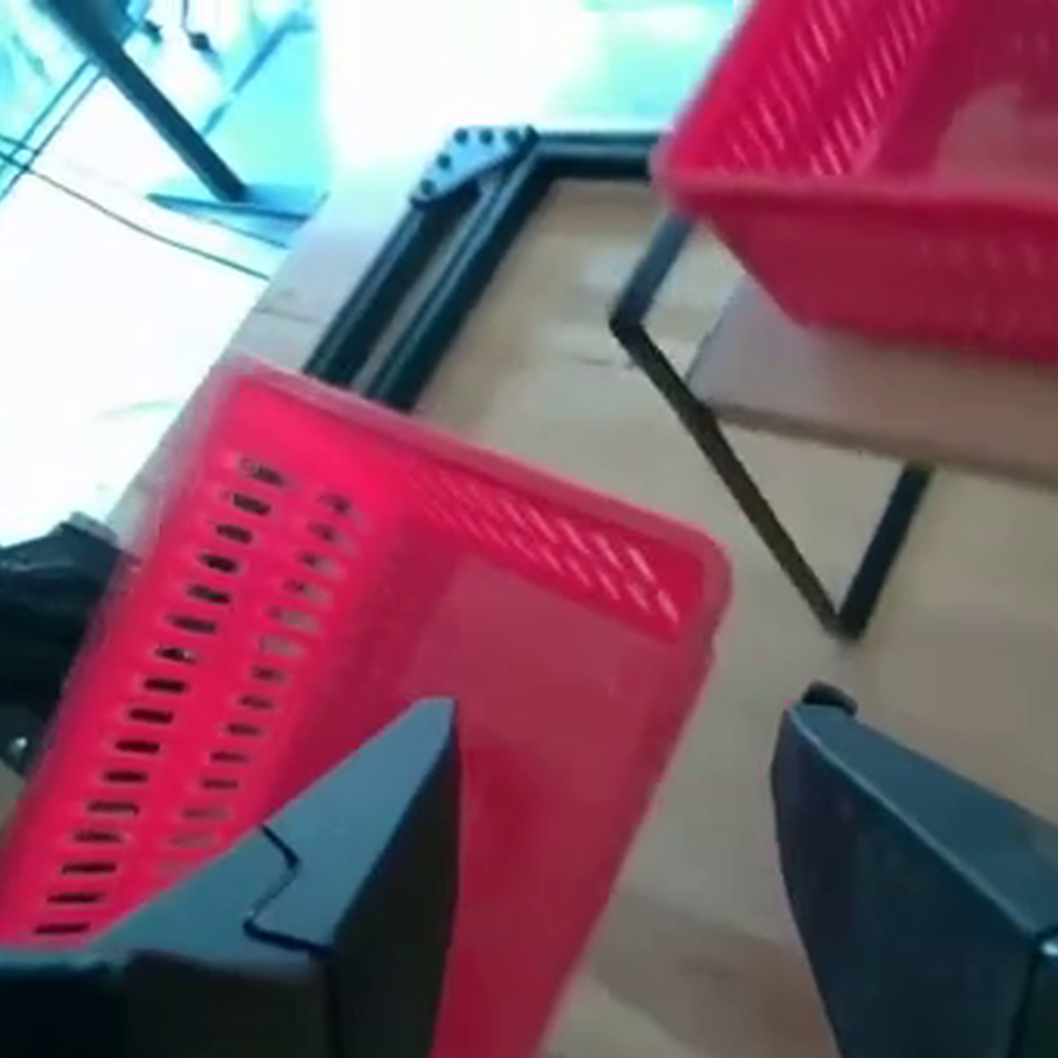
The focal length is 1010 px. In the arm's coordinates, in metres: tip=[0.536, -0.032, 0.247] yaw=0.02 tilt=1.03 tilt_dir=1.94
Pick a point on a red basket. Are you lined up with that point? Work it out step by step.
Red basket: pixel (956, 157)
Where the gripper would land, going straight down: (988, 1038)
Gap right in the image ≈ 0.059 m (measured parallel to the ground, though from here the point appears left of the landing spot)
Gap up in the image ≈ 0.200 m
Image right, in the arm's axes = (cos(yaw), sin(yaw)) = (cos(0.02), sin(0.02)) = (1.000, 0.020)
Image up, in the arm's axes = (-sin(yaw), cos(yaw)) = (-0.020, 1.000)
Move = gap right × image right + gap up × image up = 0.059 × (1.000, 0.020) + 0.200 × (-0.020, 1.000) = (0.055, 0.201) m
Goal = tip + move = (0.536, -0.032) + (0.055, 0.201) = (0.591, 0.169) m
Distance to move = √(0.055² + 0.201²) = 0.208 m
Lined up (within 0.02 m)? 0.208 ≥ 0.02, so no
